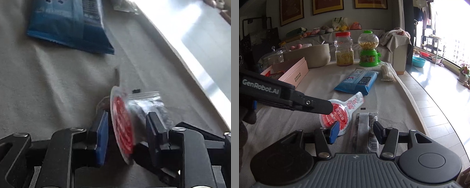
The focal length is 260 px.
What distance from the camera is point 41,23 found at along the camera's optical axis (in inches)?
9.34

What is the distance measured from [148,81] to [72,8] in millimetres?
114

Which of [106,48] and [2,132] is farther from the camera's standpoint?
[106,48]

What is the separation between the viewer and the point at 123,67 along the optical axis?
0.271 metres

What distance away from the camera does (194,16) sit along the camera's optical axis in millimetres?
1922

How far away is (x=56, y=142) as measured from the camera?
0.311 feet

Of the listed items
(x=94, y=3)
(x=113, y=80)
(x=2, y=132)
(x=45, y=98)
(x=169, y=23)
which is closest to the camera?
(x=2, y=132)

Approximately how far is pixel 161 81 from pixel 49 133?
148 mm

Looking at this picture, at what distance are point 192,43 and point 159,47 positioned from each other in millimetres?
1370

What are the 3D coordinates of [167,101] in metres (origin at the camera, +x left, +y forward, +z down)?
(-0.055, 0.271, 0.009)

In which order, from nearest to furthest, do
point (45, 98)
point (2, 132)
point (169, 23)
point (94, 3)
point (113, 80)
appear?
point (2, 132), point (45, 98), point (113, 80), point (94, 3), point (169, 23)

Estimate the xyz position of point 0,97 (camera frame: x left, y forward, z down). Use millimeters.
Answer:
(88, 183, 5)

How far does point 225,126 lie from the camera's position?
28.6 cm

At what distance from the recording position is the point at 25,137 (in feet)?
0.315

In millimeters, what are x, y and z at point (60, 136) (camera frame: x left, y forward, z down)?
(21, 99, 17)

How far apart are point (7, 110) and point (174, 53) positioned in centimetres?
22.1

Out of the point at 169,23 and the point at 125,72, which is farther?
the point at 169,23

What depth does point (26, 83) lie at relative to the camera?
20.2 cm

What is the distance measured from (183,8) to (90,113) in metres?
1.925

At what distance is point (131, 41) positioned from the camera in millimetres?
307

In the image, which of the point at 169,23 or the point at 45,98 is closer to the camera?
the point at 45,98

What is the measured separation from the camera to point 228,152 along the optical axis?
0.087 metres

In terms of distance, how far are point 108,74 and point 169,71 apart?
0.090m
